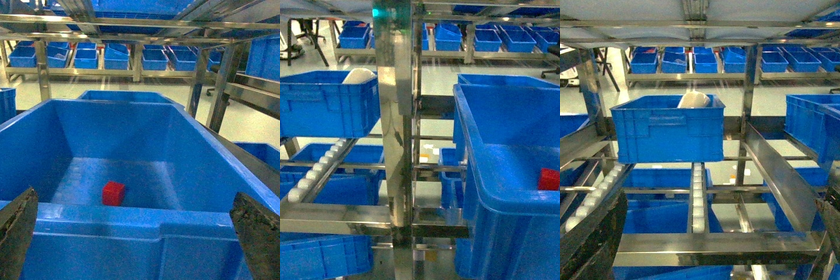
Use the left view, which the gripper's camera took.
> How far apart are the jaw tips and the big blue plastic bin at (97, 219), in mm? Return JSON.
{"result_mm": 90}
